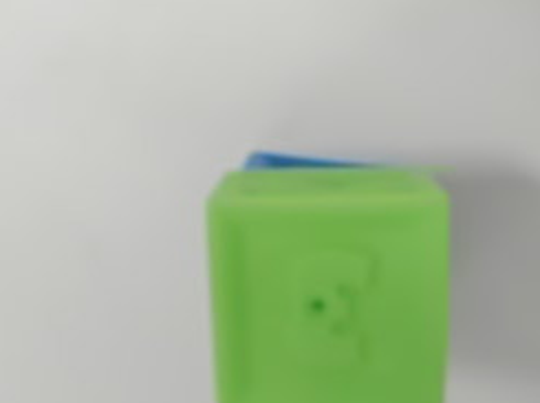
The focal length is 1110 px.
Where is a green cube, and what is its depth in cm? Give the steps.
Position in the image: (327, 254)
Endpoints: (212, 297), (446, 297)
Apparent size = 446 − 212 = 234 px
True size ≈ 5.4 cm
Distance from the camera = focal length × true size ÷ apparent size = 1110 × 5.4 ÷ 234 = 25.6 cm
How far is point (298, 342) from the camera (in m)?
0.259
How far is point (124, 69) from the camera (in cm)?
34.5
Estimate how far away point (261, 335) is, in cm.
25.8
